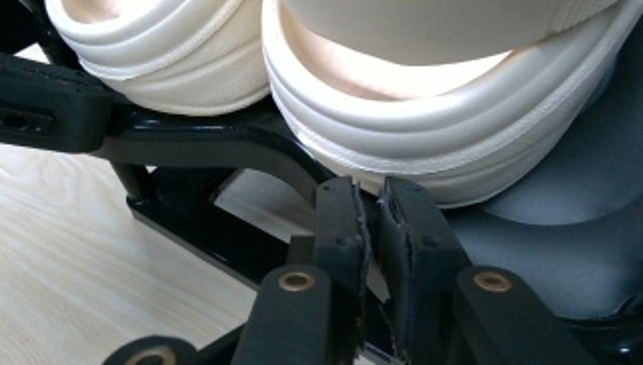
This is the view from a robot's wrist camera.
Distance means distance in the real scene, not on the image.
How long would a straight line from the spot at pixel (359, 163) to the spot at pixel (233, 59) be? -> 5.7 centimeters
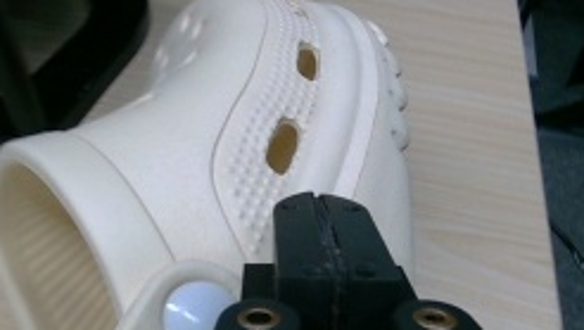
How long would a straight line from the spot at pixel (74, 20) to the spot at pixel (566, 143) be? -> 113.2 centimeters
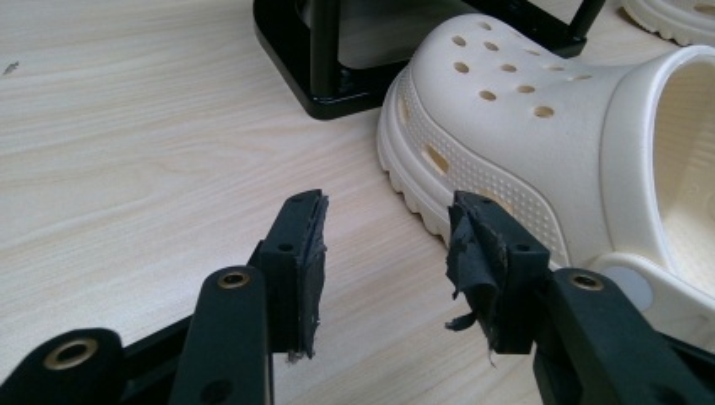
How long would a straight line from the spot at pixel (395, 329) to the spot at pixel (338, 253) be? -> 4.5 centimeters
